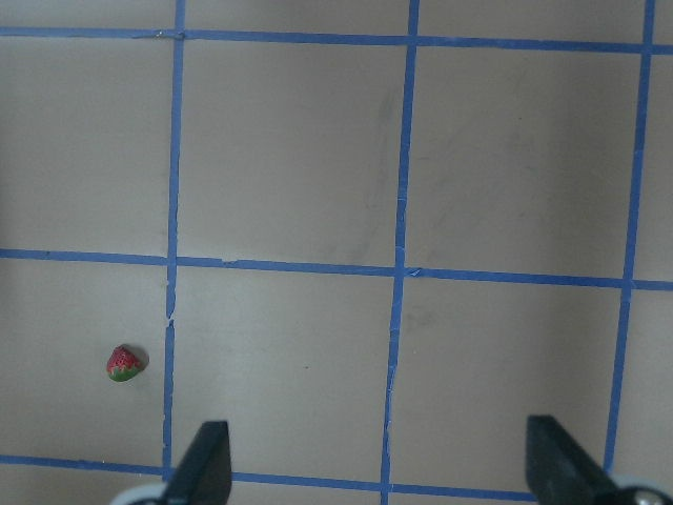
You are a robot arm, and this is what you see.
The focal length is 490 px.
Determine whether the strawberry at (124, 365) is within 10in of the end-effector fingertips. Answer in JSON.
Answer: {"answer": false}
